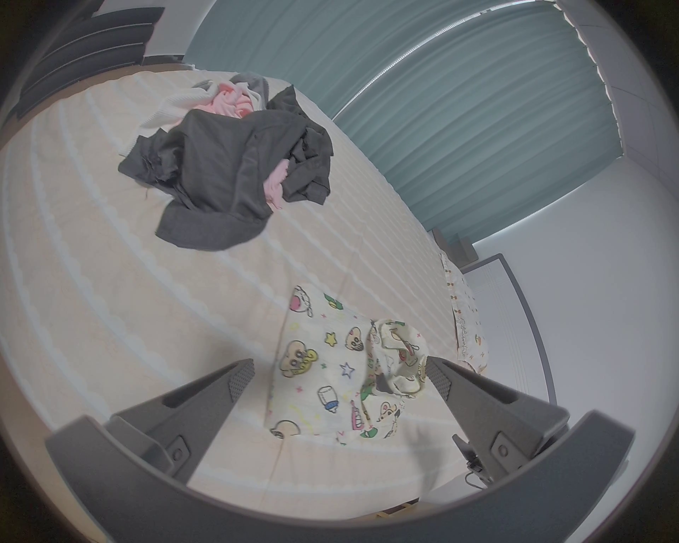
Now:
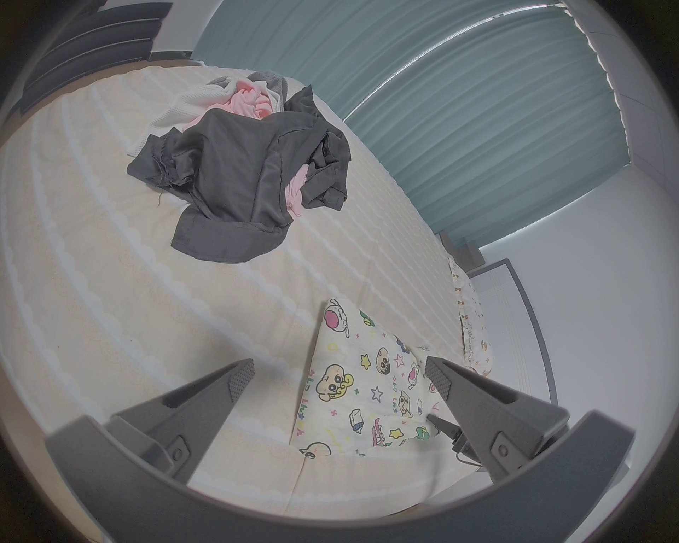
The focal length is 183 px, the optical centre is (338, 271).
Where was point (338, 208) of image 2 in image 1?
[321, 202]
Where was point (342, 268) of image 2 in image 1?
[323, 259]
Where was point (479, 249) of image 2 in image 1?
[473, 245]
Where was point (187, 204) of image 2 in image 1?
[171, 197]
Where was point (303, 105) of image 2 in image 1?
[285, 104]
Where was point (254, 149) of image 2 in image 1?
[232, 145]
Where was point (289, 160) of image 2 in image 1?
[267, 155]
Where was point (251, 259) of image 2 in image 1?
[230, 247]
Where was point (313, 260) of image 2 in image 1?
[292, 249]
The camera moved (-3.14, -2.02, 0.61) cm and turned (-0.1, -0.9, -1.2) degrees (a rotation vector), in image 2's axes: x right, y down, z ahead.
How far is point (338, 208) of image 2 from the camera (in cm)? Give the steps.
Same point in image 1: (321, 202)
Lens distortion: small
Without the rotation = (321, 202) rotated by (0.1, 0.9, 1.2) degrees = (325, 201)
Parallax in x = 325 - 338 = -13 px
Pixels from centre = 325 - 338 = -13 px
Depth = (focal length · move right - pixels from centre · move ahead) / parallax = (183 · (-3.14) - (-13) · 0.61) / (-13) = (-574.62 - (-7.93)) / (-13) = -566.69 / (-13) = 43.6 cm
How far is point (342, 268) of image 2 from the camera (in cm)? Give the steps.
Same point in image 1: (323, 259)
Lens distortion: small
Without the rotation = (323, 259) rotated by (0.1, 0.9, 1.2) degrees = (326, 258)
Parallax in x = 326 - 342 = -16 px
Pixels from centre = 326 - 338 = -12 px
Depth = (focal length · move right - pixels from centre · move ahead) / parallax = (183 · (-3.14) - (-12) · 0.61) / (-16) = (-574.62 - (-7.32)) / (-16) = -567.3 / (-16) = 35.5 cm
